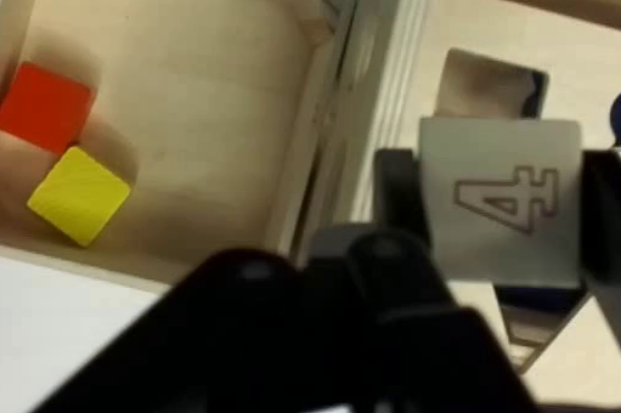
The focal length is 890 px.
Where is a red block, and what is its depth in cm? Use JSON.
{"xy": [44, 105], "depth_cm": 35.9}
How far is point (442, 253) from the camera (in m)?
0.16
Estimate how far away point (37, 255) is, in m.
0.33
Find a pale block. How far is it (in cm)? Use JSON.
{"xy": [500, 259], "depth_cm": 16.2}
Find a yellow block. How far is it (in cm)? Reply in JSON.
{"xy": [79, 196], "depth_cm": 36.1}
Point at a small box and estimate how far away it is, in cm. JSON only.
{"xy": [202, 66], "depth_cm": 40.0}
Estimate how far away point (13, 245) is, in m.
0.33
